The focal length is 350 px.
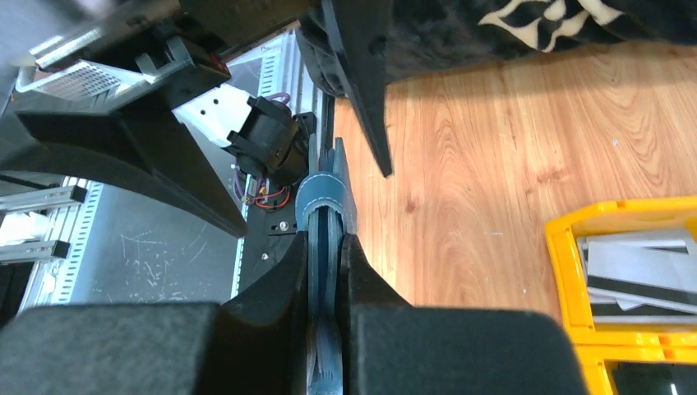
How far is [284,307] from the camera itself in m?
0.07

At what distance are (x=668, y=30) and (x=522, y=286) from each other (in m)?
0.30

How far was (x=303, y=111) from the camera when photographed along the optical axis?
0.58 metres

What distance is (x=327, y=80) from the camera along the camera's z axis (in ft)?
1.69

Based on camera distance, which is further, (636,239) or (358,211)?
(358,211)

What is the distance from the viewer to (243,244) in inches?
20.75

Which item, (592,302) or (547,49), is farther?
(547,49)

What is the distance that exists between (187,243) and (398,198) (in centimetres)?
34.3

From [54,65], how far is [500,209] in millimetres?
422

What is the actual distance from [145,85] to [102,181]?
1.64 inches

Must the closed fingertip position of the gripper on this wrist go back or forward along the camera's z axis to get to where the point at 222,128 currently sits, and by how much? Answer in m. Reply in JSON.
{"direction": "forward", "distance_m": 0.245}

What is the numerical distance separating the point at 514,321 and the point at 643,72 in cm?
54.5

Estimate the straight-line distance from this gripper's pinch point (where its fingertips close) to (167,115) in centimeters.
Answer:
11.0

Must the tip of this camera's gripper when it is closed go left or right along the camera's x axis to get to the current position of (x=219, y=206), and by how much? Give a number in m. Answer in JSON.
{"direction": "left", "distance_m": 0.059}

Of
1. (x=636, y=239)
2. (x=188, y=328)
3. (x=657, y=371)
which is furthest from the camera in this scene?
(x=636, y=239)

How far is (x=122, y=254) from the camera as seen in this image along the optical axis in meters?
0.60

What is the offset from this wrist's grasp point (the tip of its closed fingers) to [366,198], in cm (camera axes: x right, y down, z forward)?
(3.5, -1.5, 33.8)

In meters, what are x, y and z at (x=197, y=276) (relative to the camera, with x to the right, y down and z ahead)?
(-0.223, 0.123, 0.533)

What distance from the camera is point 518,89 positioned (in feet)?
1.54

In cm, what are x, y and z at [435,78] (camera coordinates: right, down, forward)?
(13.3, -17.2, 51.9)

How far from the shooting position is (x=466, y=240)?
1.386ft

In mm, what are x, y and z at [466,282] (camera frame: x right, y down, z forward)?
(139, 100, 405)

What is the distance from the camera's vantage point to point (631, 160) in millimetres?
392

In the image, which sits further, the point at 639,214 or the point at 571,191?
the point at 571,191

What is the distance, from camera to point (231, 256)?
52.6 cm

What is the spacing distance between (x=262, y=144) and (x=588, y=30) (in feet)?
1.25

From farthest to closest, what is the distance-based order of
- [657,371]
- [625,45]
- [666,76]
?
[625,45] → [666,76] → [657,371]
